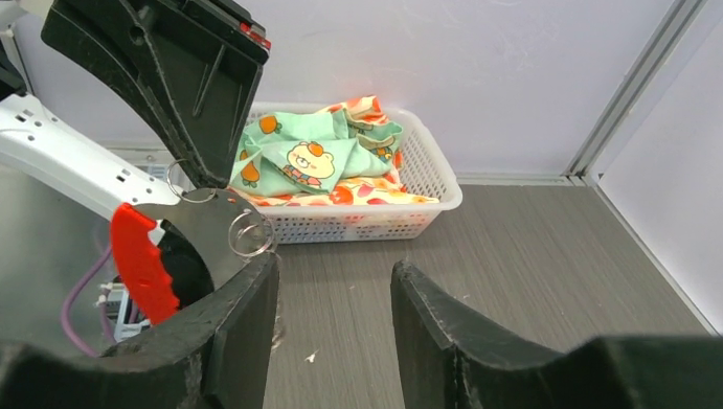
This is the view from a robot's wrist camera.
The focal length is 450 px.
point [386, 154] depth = 78.2 centimeters
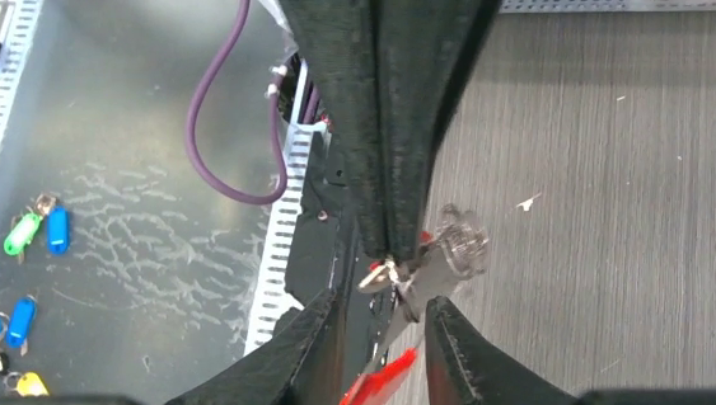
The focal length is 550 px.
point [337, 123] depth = 11.6 centimeters
